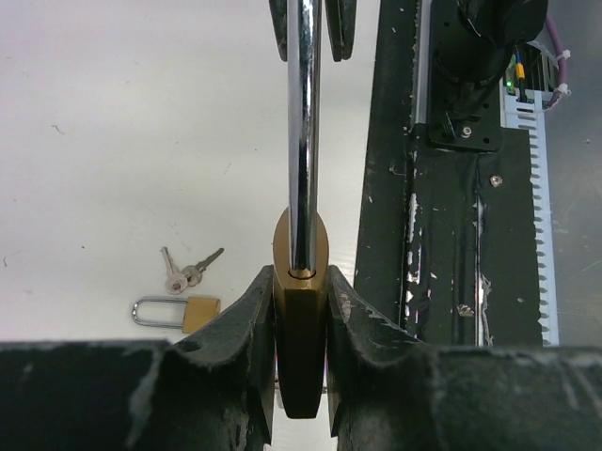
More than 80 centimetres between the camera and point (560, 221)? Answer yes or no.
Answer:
no
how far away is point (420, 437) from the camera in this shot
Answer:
approximately 3.0 centimetres
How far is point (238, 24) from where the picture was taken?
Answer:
approximately 40.5 centimetres
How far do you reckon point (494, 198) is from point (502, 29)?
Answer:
approximately 14.0 centimetres
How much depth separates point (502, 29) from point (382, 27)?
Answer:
approximately 14.8 centimetres
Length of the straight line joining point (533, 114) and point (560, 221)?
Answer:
approximately 11.5 centimetres
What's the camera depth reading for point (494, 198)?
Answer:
approximately 33.4 centimetres
